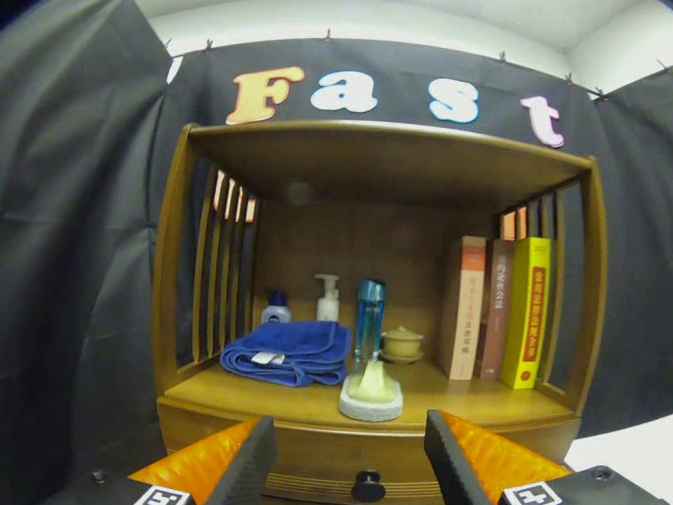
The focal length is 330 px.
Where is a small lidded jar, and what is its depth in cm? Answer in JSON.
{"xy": [402, 343], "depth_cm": 62.6}
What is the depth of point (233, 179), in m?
0.545
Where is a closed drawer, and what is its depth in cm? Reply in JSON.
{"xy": [339, 464], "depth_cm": 33.8}
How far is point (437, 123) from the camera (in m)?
1.184
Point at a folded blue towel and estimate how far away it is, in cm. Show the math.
Position in the image: (287, 352)
Opposite edges: (220, 353), (348, 353)
Span in pixels = 348 - 220 = 128 px
Real span ~ 20.2 cm
Distance from the camera = focal length * real span / span in pixels = 330 * 20.2 / 128 = 52.1 cm
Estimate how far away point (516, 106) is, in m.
1.206
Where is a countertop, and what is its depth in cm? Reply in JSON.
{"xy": [469, 404], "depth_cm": 41.4}
